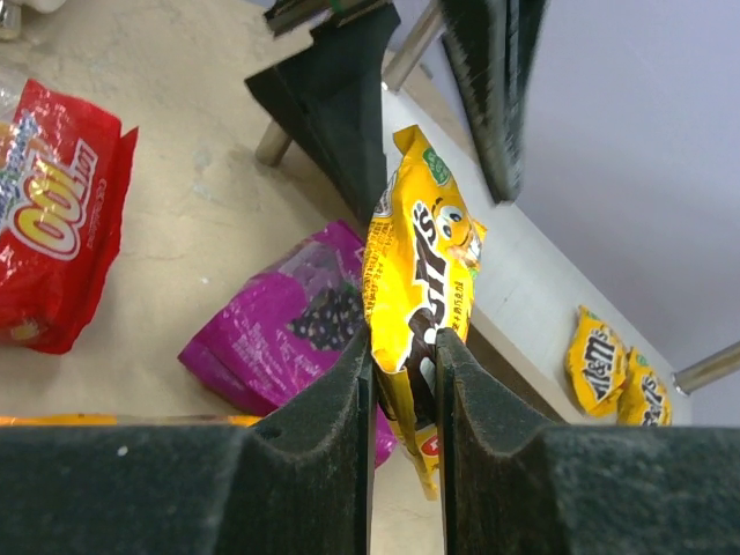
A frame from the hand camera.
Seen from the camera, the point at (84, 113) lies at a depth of 11 inches.
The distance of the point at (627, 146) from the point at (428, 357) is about 24 inches.
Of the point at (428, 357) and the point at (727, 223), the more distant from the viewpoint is the point at (727, 223).
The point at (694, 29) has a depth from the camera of 22 inches.
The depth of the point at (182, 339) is 13 inches.
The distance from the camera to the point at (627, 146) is 24 inches.
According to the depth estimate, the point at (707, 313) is 22 inches from the camera.
